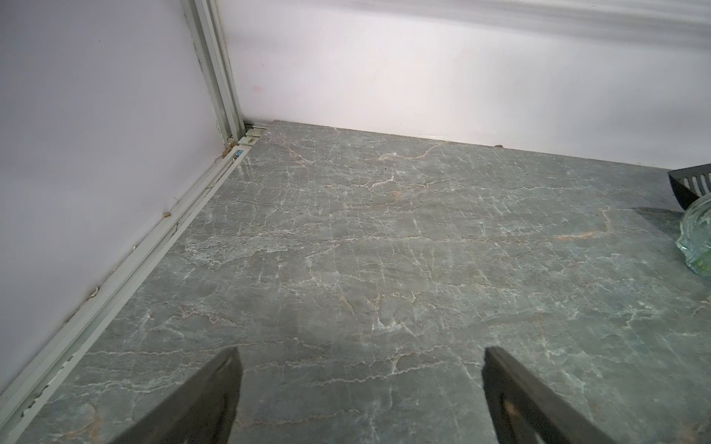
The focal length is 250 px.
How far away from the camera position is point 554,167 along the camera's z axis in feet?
1.279

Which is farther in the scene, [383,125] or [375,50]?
[383,125]

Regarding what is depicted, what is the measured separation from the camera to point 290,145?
386mm

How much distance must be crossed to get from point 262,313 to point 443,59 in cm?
38.8

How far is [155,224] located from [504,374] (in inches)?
14.89

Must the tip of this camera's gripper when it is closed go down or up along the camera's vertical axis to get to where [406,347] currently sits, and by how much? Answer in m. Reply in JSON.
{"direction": "down", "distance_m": 0.043}

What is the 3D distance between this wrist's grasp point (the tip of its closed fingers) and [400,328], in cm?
11.7

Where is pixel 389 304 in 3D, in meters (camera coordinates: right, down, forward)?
(0.026, 0.069, 0.216)

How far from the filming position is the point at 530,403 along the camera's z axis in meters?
0.065

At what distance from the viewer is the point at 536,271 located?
0.821 feet

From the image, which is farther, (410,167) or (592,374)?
(410,167)

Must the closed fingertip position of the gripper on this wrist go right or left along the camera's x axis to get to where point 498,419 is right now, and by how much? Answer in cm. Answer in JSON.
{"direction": "right", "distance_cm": 4.6}

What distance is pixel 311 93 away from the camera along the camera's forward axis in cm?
40.8

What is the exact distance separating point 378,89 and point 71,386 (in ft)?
1.424

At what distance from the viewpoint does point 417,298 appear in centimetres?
22.1

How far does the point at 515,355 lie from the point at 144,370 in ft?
0.886

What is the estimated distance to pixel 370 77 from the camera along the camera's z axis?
1.263 ft

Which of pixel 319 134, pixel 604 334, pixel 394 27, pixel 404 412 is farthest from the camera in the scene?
pixel 319 134

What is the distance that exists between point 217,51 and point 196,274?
0.319 metres

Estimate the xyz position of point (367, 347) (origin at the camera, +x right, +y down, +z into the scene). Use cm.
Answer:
(0.7, 9.2, 19.1)

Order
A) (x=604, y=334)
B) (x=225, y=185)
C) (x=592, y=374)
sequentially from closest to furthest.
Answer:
(x=592, y=374) < (x=604, y=334) < (x=225, y=185)

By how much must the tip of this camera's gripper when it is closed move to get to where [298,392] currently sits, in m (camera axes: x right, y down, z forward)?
(-0.041, 0.059, 0.073)

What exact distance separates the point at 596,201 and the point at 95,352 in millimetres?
545

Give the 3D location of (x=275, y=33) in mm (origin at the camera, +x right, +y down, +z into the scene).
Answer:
(-120, -252, 362)

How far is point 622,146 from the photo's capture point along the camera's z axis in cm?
41.0

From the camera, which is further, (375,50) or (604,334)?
(375,50)

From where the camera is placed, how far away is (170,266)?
22.8 centimetres
